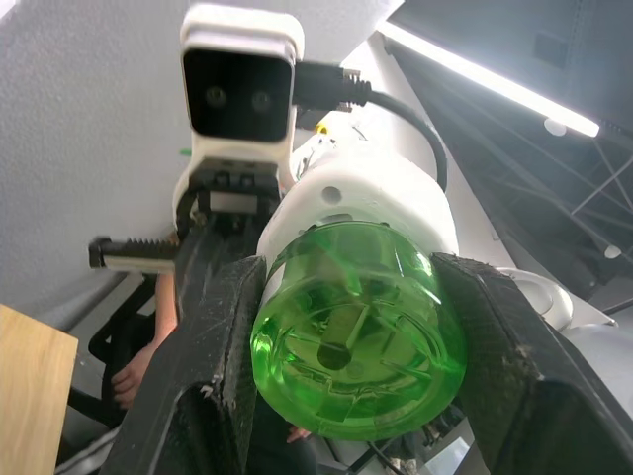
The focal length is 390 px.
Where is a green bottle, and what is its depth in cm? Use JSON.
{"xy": [357, 342], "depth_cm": 8.0}
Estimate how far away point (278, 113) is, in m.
0.15
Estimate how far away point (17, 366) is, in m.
0.39
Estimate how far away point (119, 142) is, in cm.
63.2
